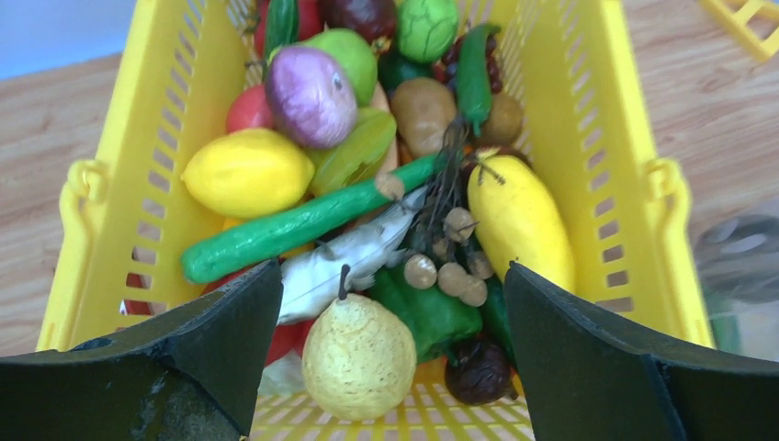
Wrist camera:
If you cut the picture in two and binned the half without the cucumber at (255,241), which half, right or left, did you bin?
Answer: Right.
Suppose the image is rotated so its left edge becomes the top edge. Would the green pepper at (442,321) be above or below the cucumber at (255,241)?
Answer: Below.
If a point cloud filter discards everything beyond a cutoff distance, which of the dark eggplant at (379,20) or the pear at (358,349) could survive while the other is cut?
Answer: The pear.
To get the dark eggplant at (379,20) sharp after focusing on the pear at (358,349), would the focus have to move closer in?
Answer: No.
